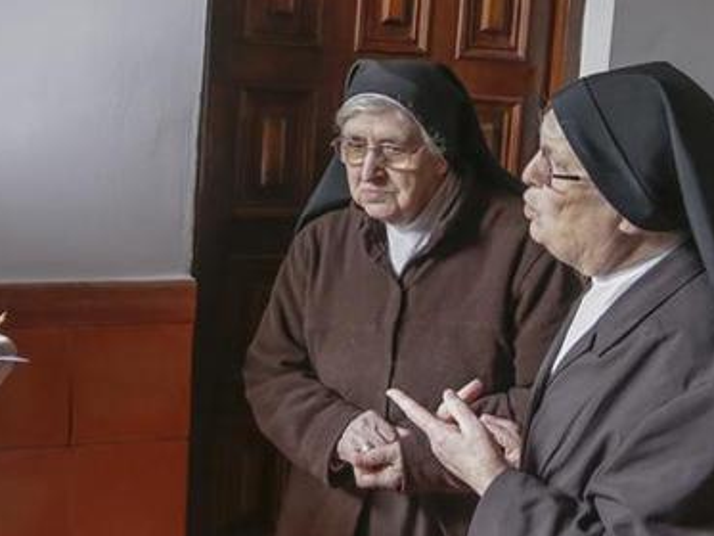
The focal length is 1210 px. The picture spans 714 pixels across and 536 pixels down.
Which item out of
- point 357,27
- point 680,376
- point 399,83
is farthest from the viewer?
point 357,27

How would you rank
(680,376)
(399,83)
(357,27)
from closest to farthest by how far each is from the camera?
(680,376) < (399,83) < (357,27)

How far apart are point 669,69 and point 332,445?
3.01 ft

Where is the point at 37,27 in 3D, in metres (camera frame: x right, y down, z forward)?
(-0.60, -0.45, 2.24)

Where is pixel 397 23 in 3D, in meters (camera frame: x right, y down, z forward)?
(0.09, -0.56, 2.79)

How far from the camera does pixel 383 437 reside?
2.11 m

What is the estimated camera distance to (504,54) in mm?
2962

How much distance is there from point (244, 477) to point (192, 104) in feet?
2.89

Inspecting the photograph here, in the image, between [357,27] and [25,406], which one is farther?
[357,27]

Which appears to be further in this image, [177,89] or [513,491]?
[177,89]

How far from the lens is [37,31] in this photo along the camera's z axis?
88.2 inches

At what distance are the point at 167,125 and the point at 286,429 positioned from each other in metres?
0.66

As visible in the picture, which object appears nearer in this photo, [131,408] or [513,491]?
[513,491]

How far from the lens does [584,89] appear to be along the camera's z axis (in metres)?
1.61

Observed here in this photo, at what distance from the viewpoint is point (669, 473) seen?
1.45m

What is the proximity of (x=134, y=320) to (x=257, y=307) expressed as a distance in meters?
0.42

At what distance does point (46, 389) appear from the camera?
229 centimetres

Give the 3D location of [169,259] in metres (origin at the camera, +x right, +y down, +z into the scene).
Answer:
(-0.38, -0.02, 2.45)

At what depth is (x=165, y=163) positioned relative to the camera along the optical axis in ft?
7.95

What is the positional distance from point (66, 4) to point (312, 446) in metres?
0.95

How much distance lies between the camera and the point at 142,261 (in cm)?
242

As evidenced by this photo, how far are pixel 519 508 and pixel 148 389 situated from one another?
106cm

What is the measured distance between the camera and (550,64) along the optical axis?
9.93 feet
